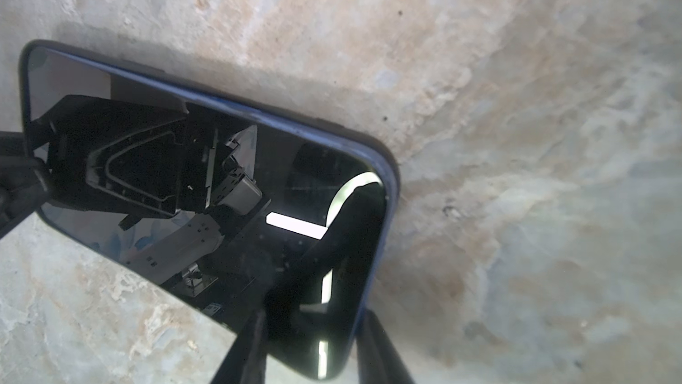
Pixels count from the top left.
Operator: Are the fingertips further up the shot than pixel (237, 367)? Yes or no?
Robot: Yes
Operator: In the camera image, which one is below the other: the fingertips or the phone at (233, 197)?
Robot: The fingertips
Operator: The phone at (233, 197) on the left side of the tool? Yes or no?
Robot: Yes
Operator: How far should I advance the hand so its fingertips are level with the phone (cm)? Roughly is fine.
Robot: Approx. 2 centimetres
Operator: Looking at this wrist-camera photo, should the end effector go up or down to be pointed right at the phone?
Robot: Up
